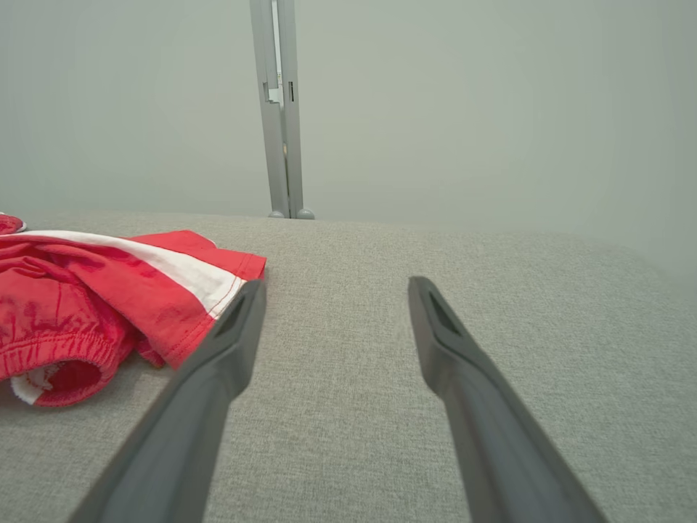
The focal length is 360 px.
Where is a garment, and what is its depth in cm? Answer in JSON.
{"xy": [31, 306], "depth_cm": 20.4}
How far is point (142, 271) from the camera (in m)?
0.247
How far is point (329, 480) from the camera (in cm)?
18.6
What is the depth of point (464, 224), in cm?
77.1
